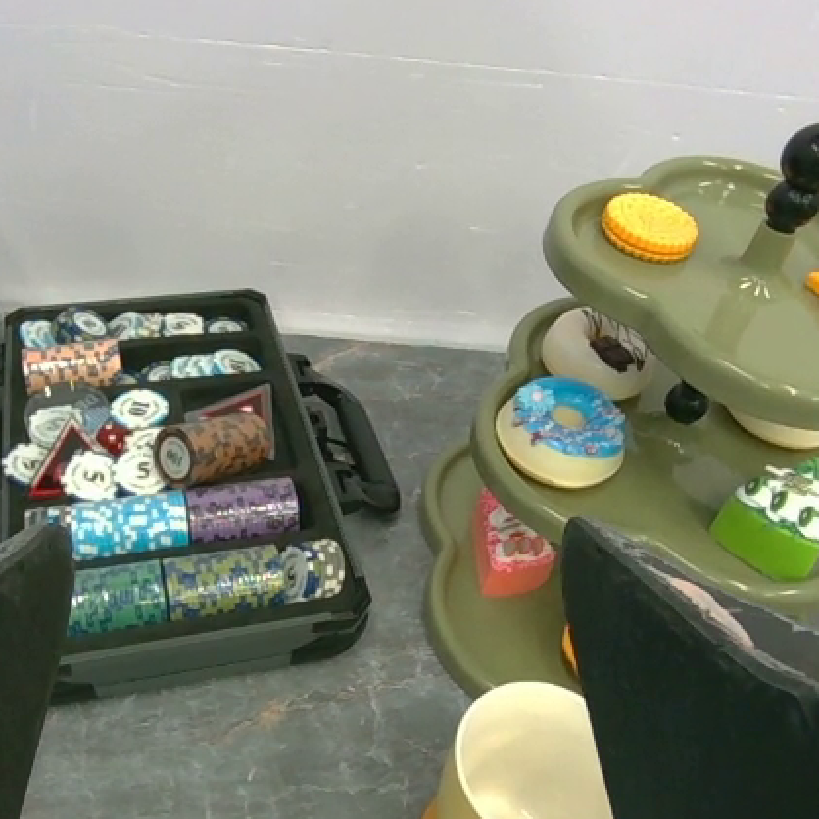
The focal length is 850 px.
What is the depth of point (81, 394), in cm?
59.4
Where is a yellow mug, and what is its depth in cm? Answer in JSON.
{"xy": [510, 747], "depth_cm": 39.9}
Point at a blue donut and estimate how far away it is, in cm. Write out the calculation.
Location: (590, 441)
Opposite edges: (513, 398), (623, 435)
Size in the image = √((623 − 513)² + (435 − 398)²) = 116 px
Actual size ≈ 6.1 cm
Distance = focal length × actual size ÷ size in the image = 850 × 6.1 ÷ 116 = 44.7 cm
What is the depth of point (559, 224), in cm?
41.0
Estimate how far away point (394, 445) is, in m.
0.66
